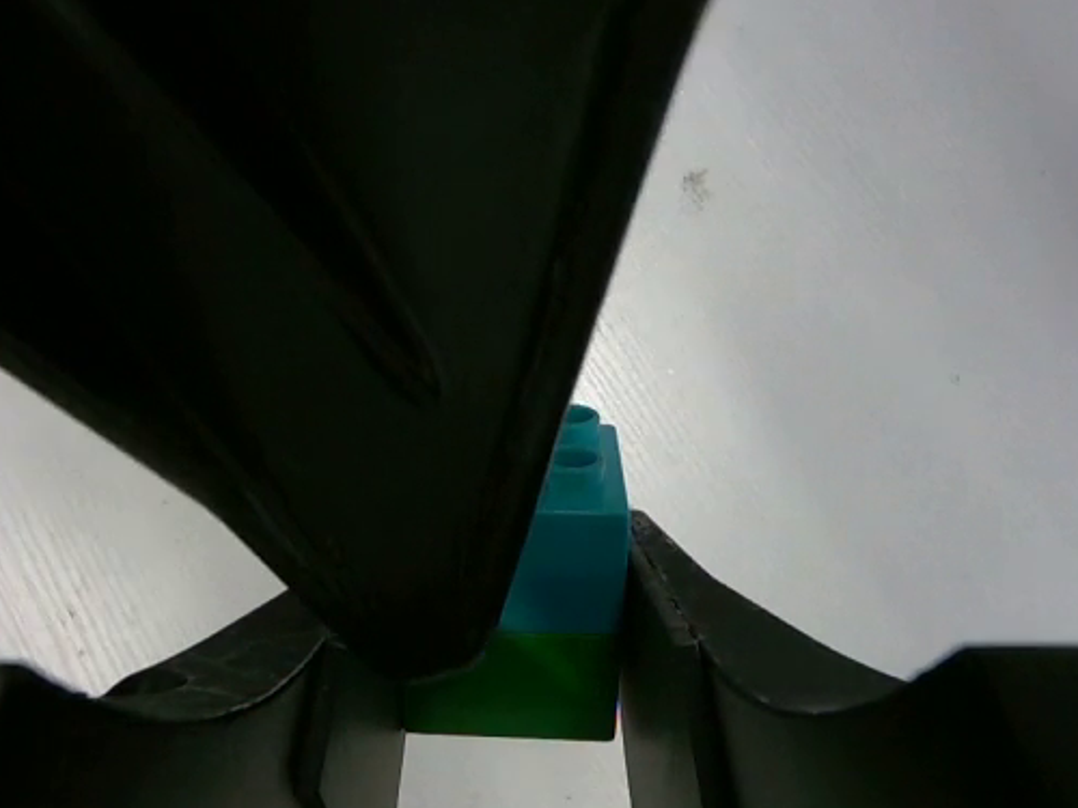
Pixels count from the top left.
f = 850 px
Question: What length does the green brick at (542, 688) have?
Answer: 2.8 centimetres.

